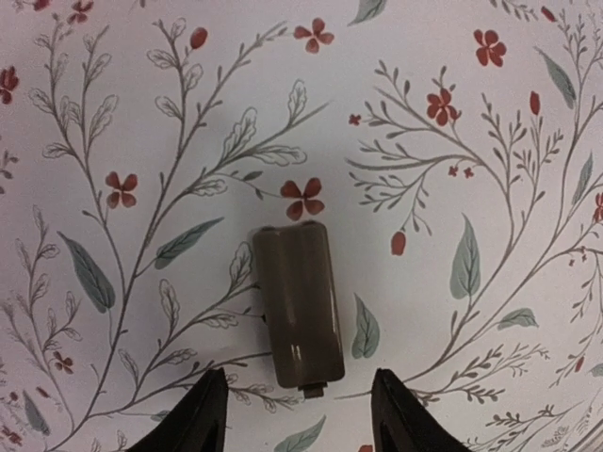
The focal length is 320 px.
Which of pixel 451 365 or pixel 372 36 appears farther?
pixel 451 365

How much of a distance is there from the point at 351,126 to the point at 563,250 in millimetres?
111

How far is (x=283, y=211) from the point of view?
10.3 centimetres

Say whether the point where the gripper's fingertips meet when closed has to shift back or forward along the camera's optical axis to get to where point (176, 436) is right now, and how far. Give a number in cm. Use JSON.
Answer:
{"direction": "back", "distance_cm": 3.6}

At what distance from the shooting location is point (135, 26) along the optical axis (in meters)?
0.090

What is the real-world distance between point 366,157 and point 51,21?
138 millimetres

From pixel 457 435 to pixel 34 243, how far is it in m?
0.212

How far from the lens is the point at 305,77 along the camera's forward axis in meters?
0.096

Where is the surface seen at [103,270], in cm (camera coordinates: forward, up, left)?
(10.3, -1.8, 7.2)

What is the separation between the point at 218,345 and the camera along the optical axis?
0.109 meters

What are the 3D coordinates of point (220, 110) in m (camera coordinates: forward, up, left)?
(0.097, 0.035, 0.025)

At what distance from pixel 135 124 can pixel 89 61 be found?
0.112 ft

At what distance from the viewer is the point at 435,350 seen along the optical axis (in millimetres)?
113

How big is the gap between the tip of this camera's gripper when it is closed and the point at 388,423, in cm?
3.1

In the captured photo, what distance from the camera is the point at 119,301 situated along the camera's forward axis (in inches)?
4.13

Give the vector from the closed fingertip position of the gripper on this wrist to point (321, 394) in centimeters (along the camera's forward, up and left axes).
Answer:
(1.6, -1.2, -0.8)

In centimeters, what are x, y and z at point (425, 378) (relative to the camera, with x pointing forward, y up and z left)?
(11.5, -6.5, -5.2)

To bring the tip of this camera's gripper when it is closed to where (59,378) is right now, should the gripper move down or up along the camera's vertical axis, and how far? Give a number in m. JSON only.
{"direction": "down", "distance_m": 0.021}

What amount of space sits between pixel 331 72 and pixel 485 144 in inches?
2.42

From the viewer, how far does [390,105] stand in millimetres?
99

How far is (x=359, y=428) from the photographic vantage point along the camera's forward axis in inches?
4.65

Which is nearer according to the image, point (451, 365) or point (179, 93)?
point (179, 93)

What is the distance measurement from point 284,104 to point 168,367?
0.346ft

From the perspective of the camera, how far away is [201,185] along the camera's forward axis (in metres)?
0.100
